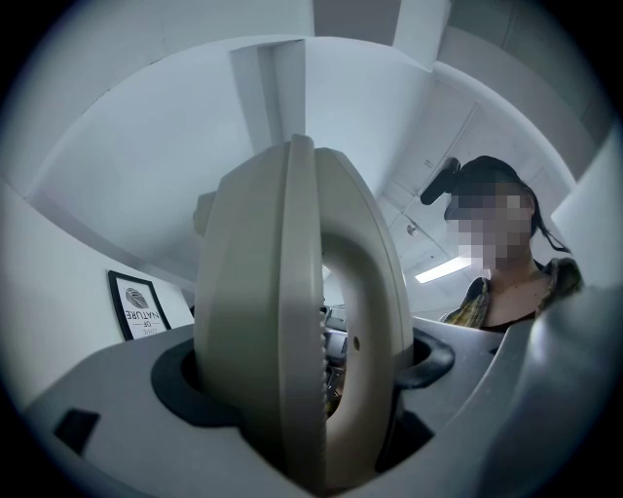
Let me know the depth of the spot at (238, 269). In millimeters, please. The spot at (238, 269) has a depth from the camera of 63 mm.
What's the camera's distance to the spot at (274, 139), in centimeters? The spot at (274, 139) sits 54 cm from the camera.
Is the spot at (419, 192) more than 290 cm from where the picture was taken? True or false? False.
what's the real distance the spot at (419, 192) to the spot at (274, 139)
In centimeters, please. Going straight from the spot at (419, 192) to the spot at (274, 139) covers 182 cm.
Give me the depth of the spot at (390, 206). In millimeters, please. From the lens, the spot at (390, 206) is about 2014 mm away.
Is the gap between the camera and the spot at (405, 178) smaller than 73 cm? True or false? False.
